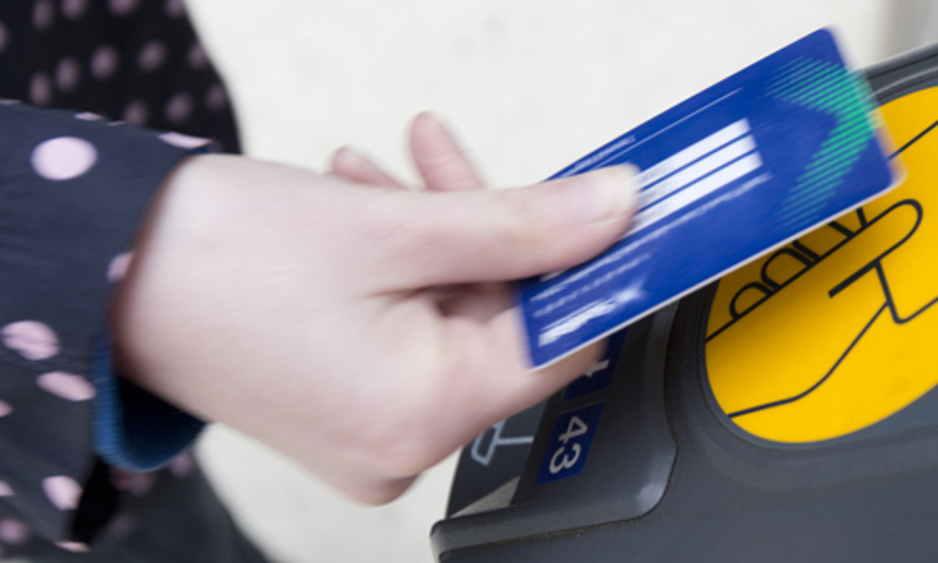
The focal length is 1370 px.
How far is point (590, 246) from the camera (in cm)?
28.8
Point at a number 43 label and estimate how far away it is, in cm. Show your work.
Location: (569, 443)
Endpoints: (544, 483), (593, 404)
Size in pixels = √((593 - 544)² + (483 - 404)²) = 93 px
Actual size ≈ 2.2 cm
Distance from the camera = focal length · actual size / size in pixels = 1370 · 2.2 / 93 = 32.4 cm
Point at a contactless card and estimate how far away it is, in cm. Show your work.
Location: (721, 192)
Endpoints: (529, 334), (863, 83)
Size in pixels = √((863 - 529)² + (334 - 83)²) = 418 px
Actual size ≈ 8.4 cm
Distance from the camera = focal length · actual size / size in pixels = 1370 · 8.4 / 418 = 27.5 cm
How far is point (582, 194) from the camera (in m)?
0.286
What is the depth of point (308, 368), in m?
0.288
